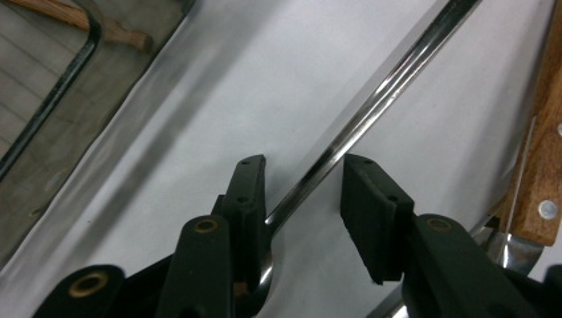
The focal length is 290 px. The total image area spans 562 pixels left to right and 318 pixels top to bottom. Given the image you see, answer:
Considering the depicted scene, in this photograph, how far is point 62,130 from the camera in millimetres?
87

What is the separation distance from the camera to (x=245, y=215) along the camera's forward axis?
2.67 inches

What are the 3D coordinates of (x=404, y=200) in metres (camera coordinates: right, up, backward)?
(0.030, -0.010, -0.068)

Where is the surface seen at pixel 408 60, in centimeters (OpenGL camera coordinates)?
(4.9, 3.8, -10.9)

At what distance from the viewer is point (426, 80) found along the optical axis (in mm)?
109

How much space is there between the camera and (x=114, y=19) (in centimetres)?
7.8

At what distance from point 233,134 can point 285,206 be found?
3.4 centimetres

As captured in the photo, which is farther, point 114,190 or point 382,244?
point 114,190

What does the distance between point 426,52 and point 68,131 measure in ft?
0.419

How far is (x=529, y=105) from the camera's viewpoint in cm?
10.9

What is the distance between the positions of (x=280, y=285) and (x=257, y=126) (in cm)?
6.2

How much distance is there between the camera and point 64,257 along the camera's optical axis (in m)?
0.111

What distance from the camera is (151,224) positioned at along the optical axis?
11.1cm

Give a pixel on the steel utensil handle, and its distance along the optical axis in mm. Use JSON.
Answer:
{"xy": [370, 105], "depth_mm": 109}

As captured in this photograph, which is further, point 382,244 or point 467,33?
point 467,33

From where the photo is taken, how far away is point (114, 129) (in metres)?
0.110
